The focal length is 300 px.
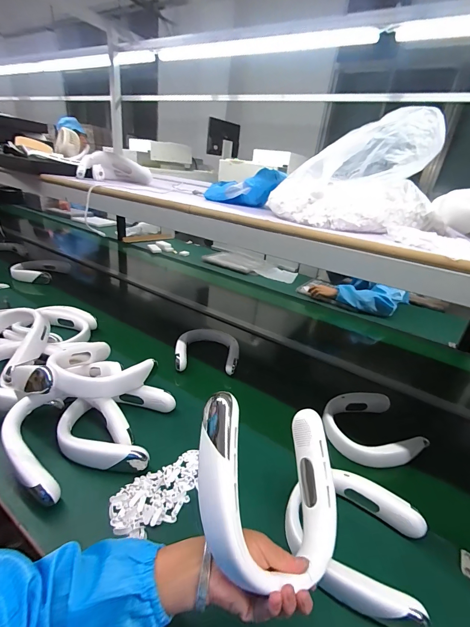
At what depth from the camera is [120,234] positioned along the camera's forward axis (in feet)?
6.47

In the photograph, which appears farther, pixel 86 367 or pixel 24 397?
pixel 86 367

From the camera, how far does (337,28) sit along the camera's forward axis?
3.965 feet

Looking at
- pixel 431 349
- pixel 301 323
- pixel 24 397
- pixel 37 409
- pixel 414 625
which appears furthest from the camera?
pixel 301 323

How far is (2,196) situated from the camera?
2.15 m

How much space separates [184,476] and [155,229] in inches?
79.66

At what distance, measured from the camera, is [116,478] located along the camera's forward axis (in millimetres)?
538

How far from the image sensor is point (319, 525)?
39.4 cm

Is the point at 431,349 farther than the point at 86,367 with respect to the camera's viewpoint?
Yes

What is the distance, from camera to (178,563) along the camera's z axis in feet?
1.08

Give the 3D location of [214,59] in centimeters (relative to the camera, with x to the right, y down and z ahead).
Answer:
(-9.9, -123.4, 146.1)

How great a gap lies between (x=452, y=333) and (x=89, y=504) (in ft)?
4.78

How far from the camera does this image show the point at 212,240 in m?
2.31

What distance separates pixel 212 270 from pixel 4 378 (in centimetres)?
128.5

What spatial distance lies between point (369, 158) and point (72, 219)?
2.20m

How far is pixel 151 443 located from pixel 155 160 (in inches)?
89.45

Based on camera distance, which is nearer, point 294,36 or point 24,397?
point 24,397

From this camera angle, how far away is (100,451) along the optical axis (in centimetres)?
53.5

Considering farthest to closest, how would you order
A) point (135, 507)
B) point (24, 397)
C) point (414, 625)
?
1. point (24, 397)
2. point (135, 507)
3. point (414, 625)

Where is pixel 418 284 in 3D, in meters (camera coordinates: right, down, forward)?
(0.259, -0.041, 0.425)

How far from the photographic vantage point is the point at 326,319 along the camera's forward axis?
1579 millimetres

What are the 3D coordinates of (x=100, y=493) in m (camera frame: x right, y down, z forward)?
(-0.232, 0.310, 0.517)

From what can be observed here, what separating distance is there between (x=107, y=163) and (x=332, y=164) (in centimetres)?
69.2
